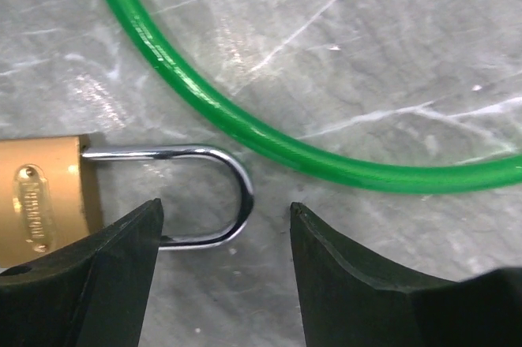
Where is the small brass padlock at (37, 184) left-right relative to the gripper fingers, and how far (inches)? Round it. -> 3 to the left
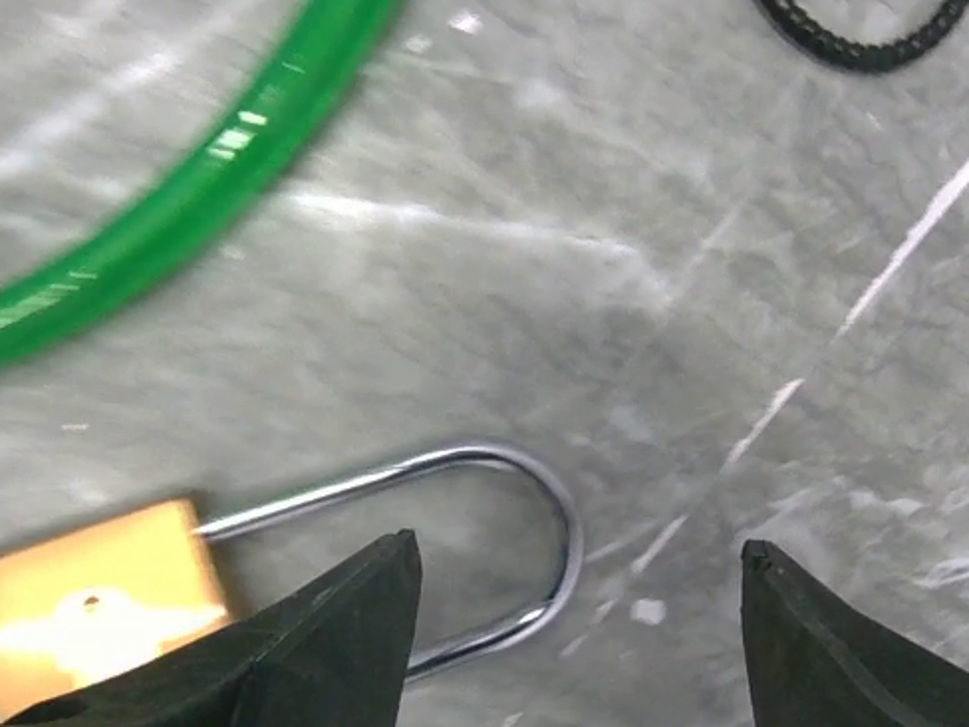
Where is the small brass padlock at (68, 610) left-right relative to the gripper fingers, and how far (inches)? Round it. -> 4 to the left
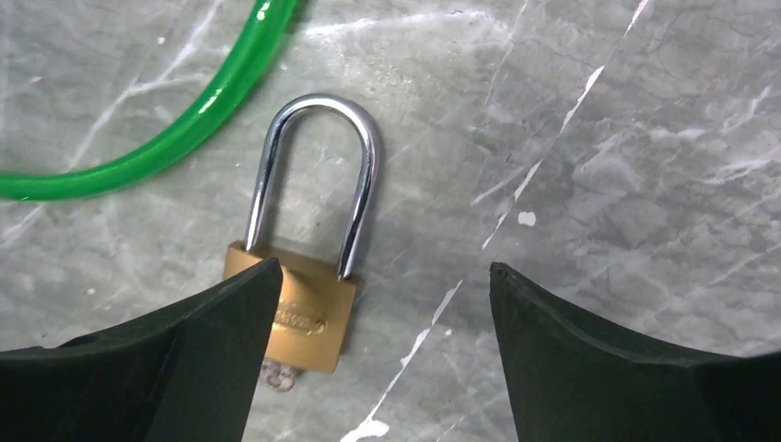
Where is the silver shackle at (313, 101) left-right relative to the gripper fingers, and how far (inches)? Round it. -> 1 to the left
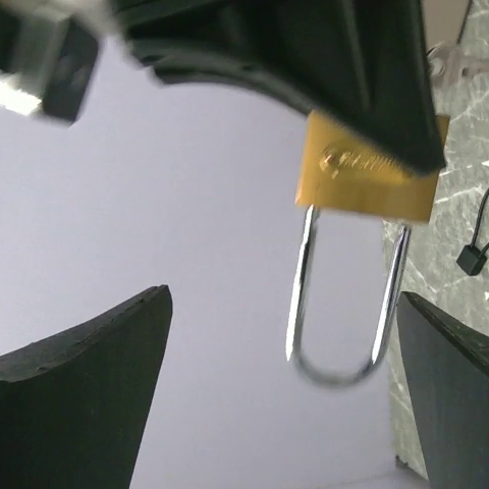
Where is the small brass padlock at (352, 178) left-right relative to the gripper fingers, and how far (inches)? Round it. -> 1 to the right
